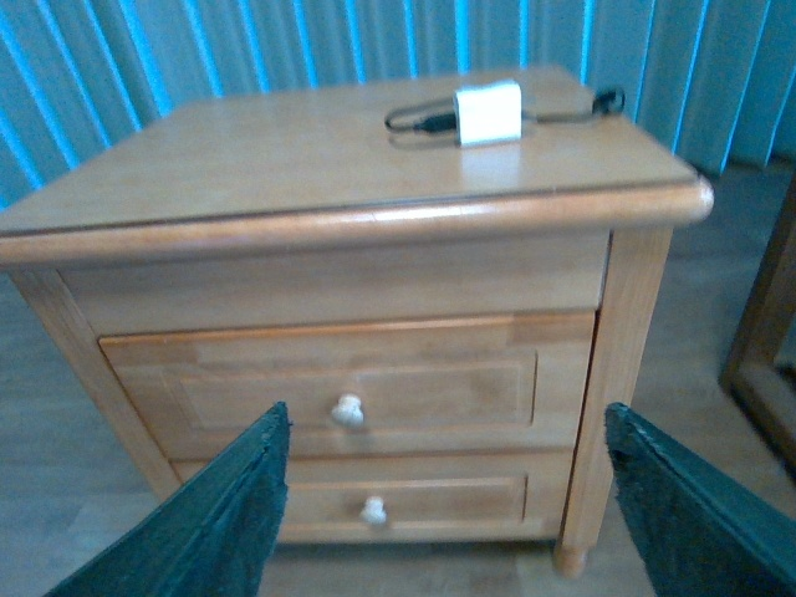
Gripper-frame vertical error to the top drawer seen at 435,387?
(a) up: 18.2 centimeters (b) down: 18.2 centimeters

b

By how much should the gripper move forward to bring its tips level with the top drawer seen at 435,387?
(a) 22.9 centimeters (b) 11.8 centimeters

a

